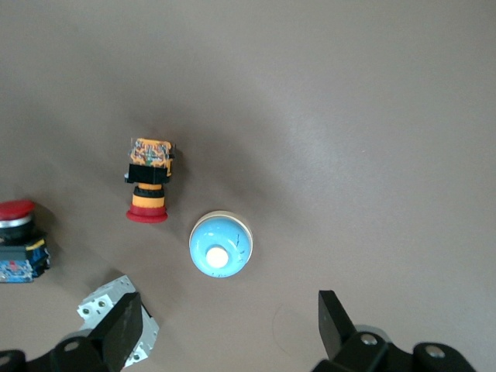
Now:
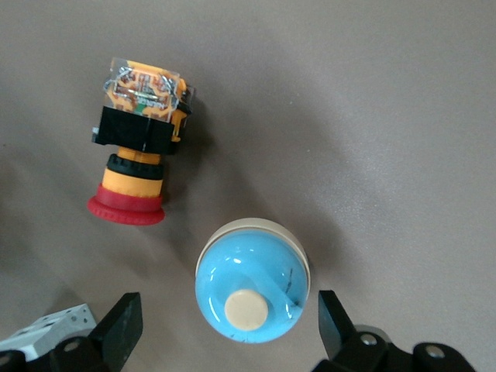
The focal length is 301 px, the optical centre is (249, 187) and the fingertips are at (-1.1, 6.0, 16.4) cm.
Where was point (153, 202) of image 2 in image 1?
[161, 210]
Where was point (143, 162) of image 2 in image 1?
[153, 189]
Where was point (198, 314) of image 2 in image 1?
[193, 268]
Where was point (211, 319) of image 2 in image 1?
[201, 267]
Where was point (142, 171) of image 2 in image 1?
[153, 194]
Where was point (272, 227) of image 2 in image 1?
[227, 214]
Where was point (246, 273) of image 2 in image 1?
[215, 239]
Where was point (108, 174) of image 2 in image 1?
[135, 198]
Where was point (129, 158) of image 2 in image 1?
[146, 188]
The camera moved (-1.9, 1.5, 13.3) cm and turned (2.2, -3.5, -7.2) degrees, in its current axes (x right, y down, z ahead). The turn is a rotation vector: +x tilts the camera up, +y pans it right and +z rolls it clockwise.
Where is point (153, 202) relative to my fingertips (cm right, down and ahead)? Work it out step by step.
Same point in image 1: (161, 210)
Lens distortion: small
Without the rotation = (161, 210) rotated by (-2.2, 3.5, 7.2) degrees = (177, 211)
Parallax in x = 177 - 153 = 24 px
Pixels from centre = 177 - 249 = -72 px
Depth = (focal length * move right - pixels from centre * move ahead) / parallax = (301 * (-1.9) - (-72) * 13.3) / 24 = (-571.9 - (-957.6)) / 24 = 385.7 / 24 = 16.1 cm
Right of the camera = (x - centre x) * depth / focal length = (153 - 249) * 16.1 / 301 = -5.1 cm
Down from the camera = (y - centre y) * depth / focal length = (202 - 187) * 16.1 / 301 = 0.8 cm
From the fingertips = (right, down, depth) - fingertips = (-5.1, 0.8, 16.1) - (-1.1, 6.0, 16.4) = (-4.0, -5.2, -0.3) cm
Is that point where the fingertips would close? no
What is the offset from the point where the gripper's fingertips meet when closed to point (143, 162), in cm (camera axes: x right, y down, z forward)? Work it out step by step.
Same point in image 1: (153, 189)
Lens distortion: small
Without the rotation = (153, 189) rotated by (-2.2, 3.5, 7.2) degrees = (173, 190)
Parallax in x = 173 - 143 = 30 px
Pixels from centre = 173 - 249 = -76 px
Depth = (focal length * move right - pixels from centre * move ahead) / parallax = (301 * (-1.9) - (-76) * 13.3) / 30 = (-571.9 - (-1010.8)) / 30 = 438.9 / 30 = 14.6 cm
Right of the camera = (x - centre x) * depth / focal length = (143 - 249) * 14.6 / 301 = -5.1 cm
Down from the camera = (y - centre y) * depth / focal length = (162 - 187) * 14.6 / 301 = -1.2 cm
From the fingertips = (right, down, depth) - fingertips = (-5.1, -1.2, 14.6) - (-1.1, 6.0, 16.4) = (-4.0, -7.2, -1.8) cm
Is that point where the fingertips would close? no
